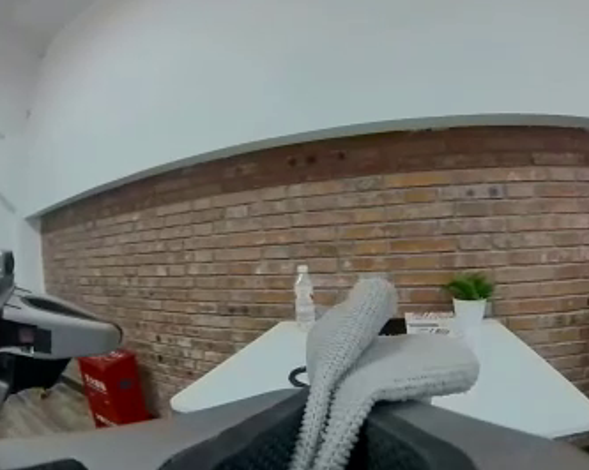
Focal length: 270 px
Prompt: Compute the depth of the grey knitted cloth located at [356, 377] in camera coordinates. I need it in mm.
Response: Around 85 mm.

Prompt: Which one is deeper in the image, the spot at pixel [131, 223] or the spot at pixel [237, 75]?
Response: The spot at pixel [131, 223].

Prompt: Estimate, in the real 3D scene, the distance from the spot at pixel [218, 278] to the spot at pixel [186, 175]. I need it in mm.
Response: Around 514 mm.

